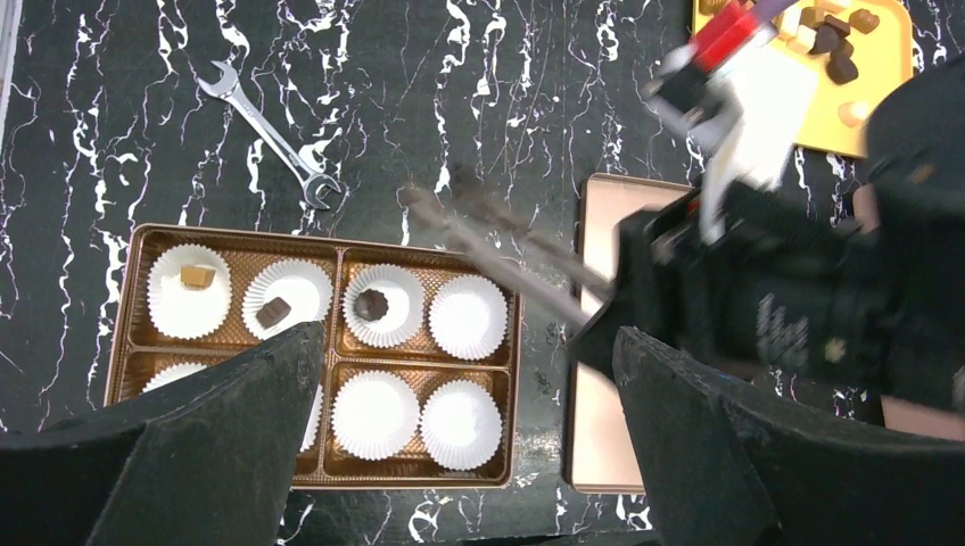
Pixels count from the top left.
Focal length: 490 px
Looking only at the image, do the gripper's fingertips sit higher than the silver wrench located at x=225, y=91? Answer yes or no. No.
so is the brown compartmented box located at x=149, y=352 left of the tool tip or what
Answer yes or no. yes
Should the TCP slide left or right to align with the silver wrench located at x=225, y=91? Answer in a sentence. To center on the silver wrench located at x=225, y=91, the arm must translate left.
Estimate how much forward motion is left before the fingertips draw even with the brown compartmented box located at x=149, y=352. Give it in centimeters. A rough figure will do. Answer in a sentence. In the pointing direction, the distance still to close between the jaws and the brown compartmented box located at x=149, y=352 is 12 centimeters.
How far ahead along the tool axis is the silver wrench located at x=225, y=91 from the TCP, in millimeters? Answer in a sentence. Ignoring sideways offset, the silver wrench located at x=225, y=91 is ahead of the fingertips along the tool axis by 344 millimeters.
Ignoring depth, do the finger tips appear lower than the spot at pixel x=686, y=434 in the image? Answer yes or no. No.
